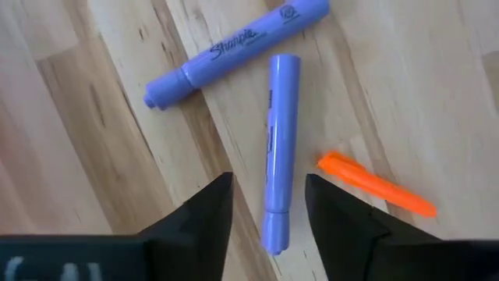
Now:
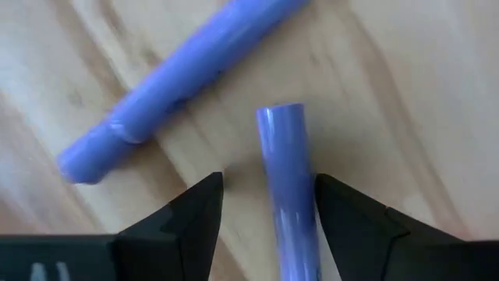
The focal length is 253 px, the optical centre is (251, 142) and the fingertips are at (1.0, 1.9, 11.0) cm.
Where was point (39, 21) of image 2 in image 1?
out of view
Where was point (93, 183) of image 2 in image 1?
[160, 109]
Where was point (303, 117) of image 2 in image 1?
[299, 69]
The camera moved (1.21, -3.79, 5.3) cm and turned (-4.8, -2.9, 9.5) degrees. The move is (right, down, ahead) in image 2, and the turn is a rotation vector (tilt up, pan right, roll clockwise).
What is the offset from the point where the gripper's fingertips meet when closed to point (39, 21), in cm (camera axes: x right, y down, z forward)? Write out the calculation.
In image 1: out of view, so can't triangulate
Depth ≈ 10.3 cm
Right of the camera = (x - centre x) · depth / focal length = (39 - 251) · 10.3 / 253 = -8.6 cm
Down from the camera = (y - centre y) · depth / focal length = (21 - 142) · 10.3 / 253 = -4.9 cm
From the fingertips = (right, down, depth) - fingertips = (-8.6, -4.9, 10.3) - (1.0, 1.9, 11.0) = (-9.6, -6.8, -0.7) cm
Would the fingertips close on that exact spot? no
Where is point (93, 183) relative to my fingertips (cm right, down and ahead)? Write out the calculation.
In image 1: (160, 109)
Lens distortion: small
Without the rotation = (160, 109) rotated by (4.8, 2.9, -9.5) degrees = (167, 102)
Shift in y = 102 - 183 = -81 px
Pixels from centre = 102 - 142 = -40 px
Depth = (focal length · move down - pixels from centre · move ahead) / shift = (253 · (-3.79) - (-40) · 5.3) / (-81) = (-958.87 - (-212)) / (-81) = -746.87 / (-81) = 9.2 cm
Right of the camera = (x - centre x) · depth / focal length = (93 - 251) · 9.2 / 253 = -5.7 cm
Down from the camera = (y - centre y) · depth / focal length = (183 - 142) · 9.2 / 253 = 1.5 cm
From the fingertips = (right, down, depth) - fingertips = (-5.7, 1.5, 9.2) - (1.0, 1.9, 11.0) = (-6.7, -0.4, -1.8) cm
Would the fingertips close on that exact spot? no
